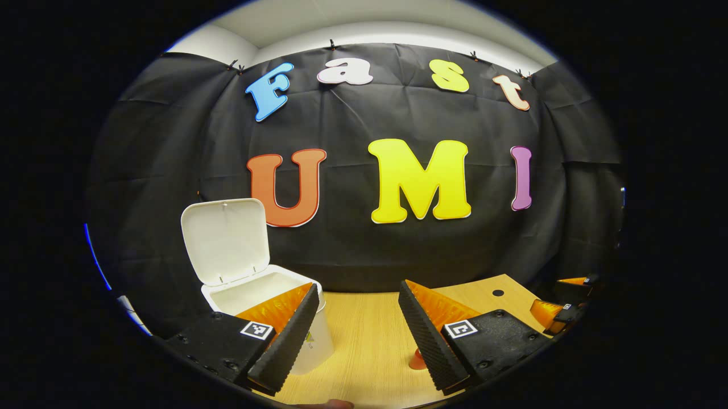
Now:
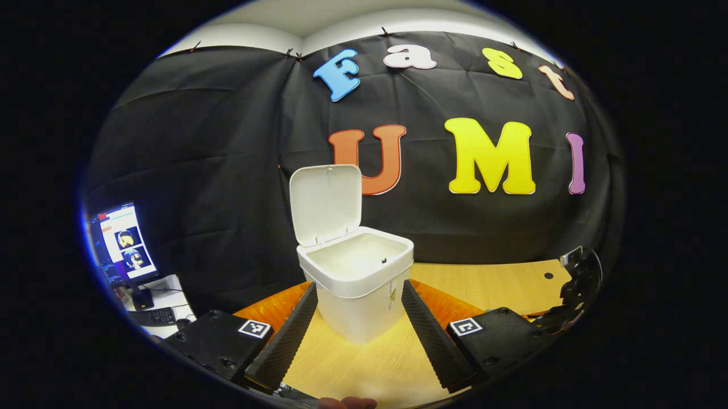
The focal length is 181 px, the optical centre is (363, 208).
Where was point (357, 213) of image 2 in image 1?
[264, 251]
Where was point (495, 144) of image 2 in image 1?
[424, 167]
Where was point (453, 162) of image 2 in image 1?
[375, 189]
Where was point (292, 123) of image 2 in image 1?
[216, 144]
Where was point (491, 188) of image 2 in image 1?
[419, 215]
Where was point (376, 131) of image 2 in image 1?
[295, 156]
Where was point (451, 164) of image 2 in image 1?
[373, 191]
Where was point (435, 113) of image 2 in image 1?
[360, 134]
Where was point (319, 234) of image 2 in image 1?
[223, 273]
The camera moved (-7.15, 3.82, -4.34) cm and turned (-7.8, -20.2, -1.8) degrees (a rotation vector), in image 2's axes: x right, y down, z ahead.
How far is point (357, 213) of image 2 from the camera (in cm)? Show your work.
Match in image 1: (264, 251)
Lens distortion: too large to triangulate
Depth by eye: about 46.7 cm
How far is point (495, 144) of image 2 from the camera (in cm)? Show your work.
Match in image 1: (424, 167)
Lens distortion: too large to triangulate
Depth by eye: about 44.9 cm
